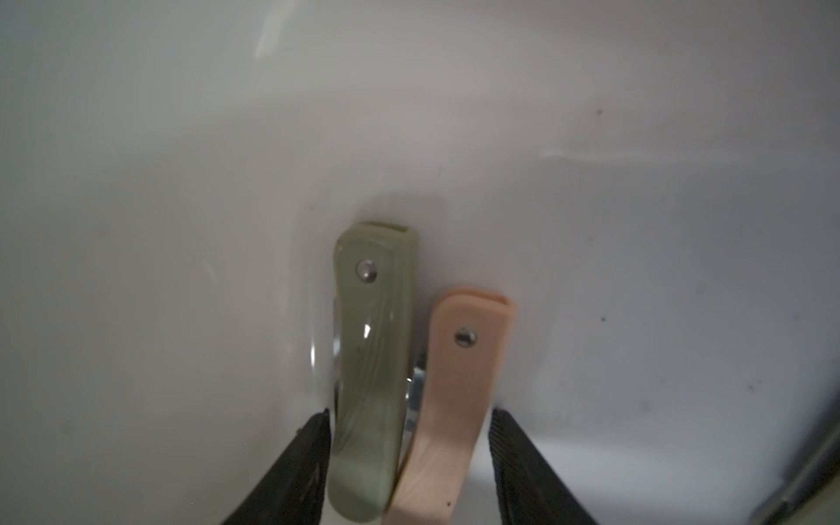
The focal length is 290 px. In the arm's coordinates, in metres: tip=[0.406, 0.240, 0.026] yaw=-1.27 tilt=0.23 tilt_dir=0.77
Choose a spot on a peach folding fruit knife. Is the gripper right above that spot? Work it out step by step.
Peach folding fruit knife: pixel (454, 387)
Spot straight below the gripper: (411, 430)
Offset right in the image ≈ 0.012 m
Offset up in the image ≈ 0.018 m
Image right, in the arm's axes = (cos(yaw), sin(yaw)) = (cos(-1.27), sin(-1.27)) = (0.296, -0.955)
Image up, in the arm's axes = (-sin(yaw), cos(yaw)) = (0.955, 0.296)
Move = offset right * image right + offset up * image up = 0.012 * (0.296, -0.955) + 0.018 * (0.955, 0.296) = (0.021, -0.006) m
Goal = tip + move = (0.406, 0.240) + (0.021, -0.006) = (0.427, 0.234) m
Distance to move = sqrt(0.021^2 + (-0.006)^2) = 0.022 m
Lined up (within 0.02 m)? 0.022 >= 0.02, so no
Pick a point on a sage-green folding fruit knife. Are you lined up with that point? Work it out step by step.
Sage-green folding fruit knife: pixel (370, 363)
Spot straight below the gripper: (411, 430)
Offset right in the image ≈ -0.012 m
Offset up in the image ≈ 0.027 m
Image right, in the arm's axes = (cos(yaw), sin(yaw)) = (cos(-1.27), sin(-1.27)) = (0.296, -0.955)
Image up, in the arm's axes = (-sin(yaw), cos(yaw)) = (0.955, 0.296)
Move = offset right * image right + offset up * image up = -0.012 * (0.296, -0.955) + 0.027 * (0.955, 0.296) = (0.022, 0.019) m
Goal = tip + move = (0.406, 0.240) + (0.022, 0.019) = (0.428, 0.259) m
Distance to move = sqrt(0.022^2 + 0.019^2) = 0.029 m
Lined up (within 0.02 m)? 0.029 >= 0.02, so no
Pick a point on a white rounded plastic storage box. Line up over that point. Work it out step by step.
White rounded plastic storage box: pixel (635, 203)
Spot straight below the gripper: (411, 430)
Offset right in the image ≈ 0.056 m
Offset up in the image ≈ 0.068 m
Image right, in the arm's axes = (cos(yaw), sin(yaw)) = (cos(-1.27), sin(-1.27)) = (0.296, -0.955)
Image up, in the arm's axes = (-sin(yaw), cos(yaw)) = (0.955, 0.296)
Move = offset right * image right + offset up * image up = 0.056 * (0.296, -0.955) + 0.068 * (0.955, 0.296) = (0.082, -0.033) m
Goal = tip + move = (0.406, 0.240) + (0.082, -0.033) = (0.488, 0.207) m
Distance to move = sqrt(0.082^2 + (-0.033)^2) = 0.088 m
Lined up before moving (within 0.02 m)? 0.088 >= 0.02, so no
